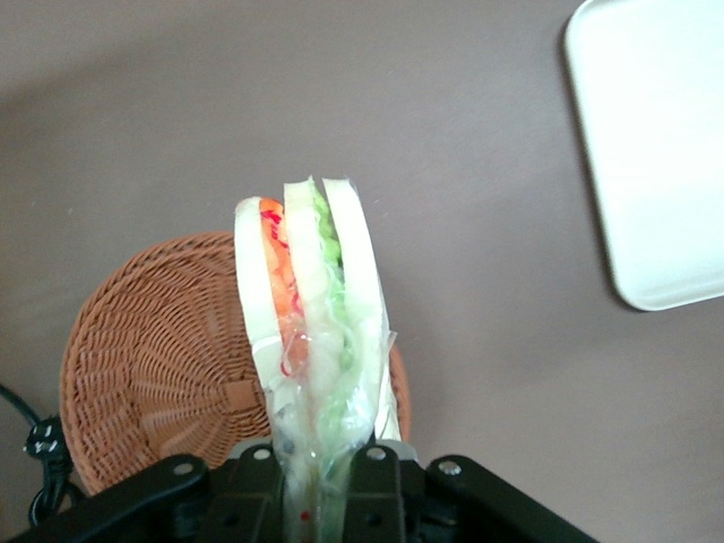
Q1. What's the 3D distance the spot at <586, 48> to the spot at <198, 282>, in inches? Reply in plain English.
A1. Roughly 15.2 inches in a straight line.

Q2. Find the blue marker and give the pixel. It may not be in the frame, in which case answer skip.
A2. skip

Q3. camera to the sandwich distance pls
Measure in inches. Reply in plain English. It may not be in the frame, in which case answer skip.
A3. Estimated at 5.6 inches.

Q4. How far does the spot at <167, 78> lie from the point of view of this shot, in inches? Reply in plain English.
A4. That's 15.2 inches.

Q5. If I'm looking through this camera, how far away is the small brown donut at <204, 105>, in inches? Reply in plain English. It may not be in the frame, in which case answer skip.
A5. skip

